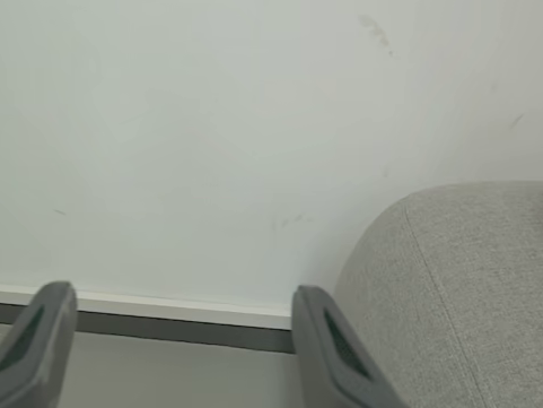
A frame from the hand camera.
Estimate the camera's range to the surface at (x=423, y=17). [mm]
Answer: 580 mm from the camera.
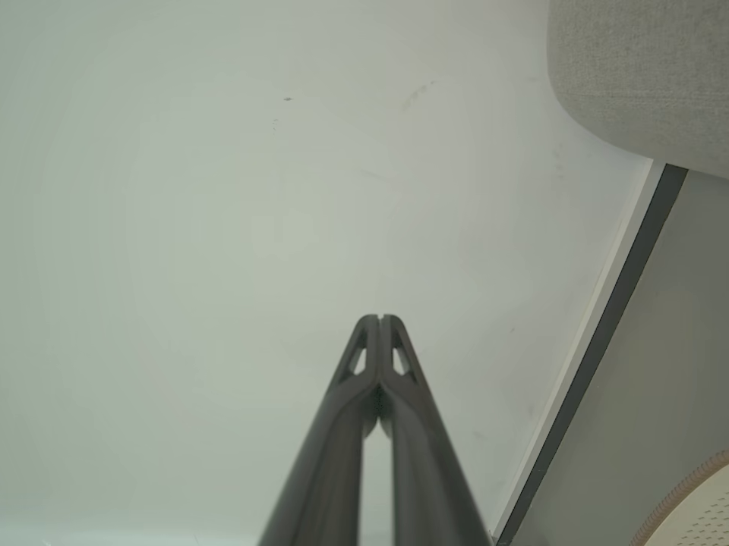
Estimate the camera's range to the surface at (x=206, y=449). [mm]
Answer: 760 mm from the camera.
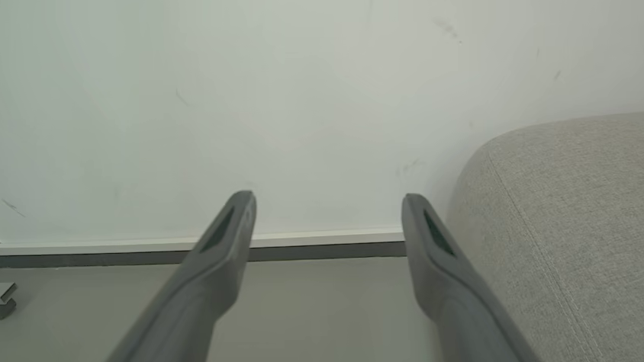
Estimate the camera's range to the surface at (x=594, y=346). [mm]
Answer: 220 mm from the camera.
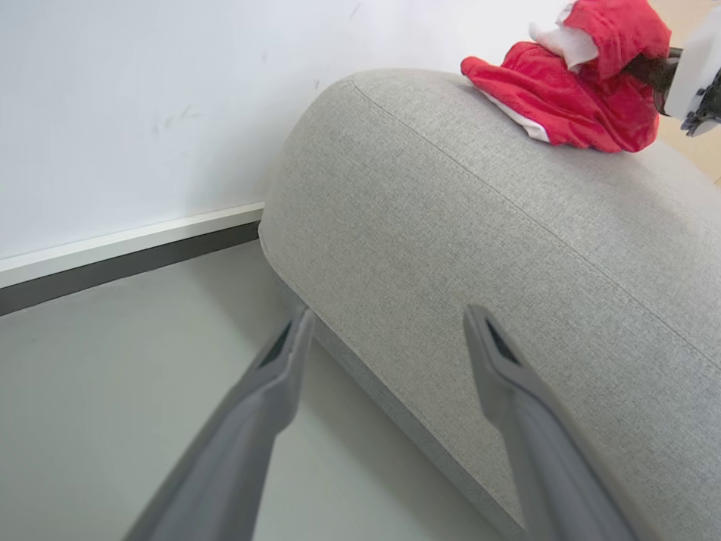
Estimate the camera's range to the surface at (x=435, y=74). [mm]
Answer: 400 mm from the camera.
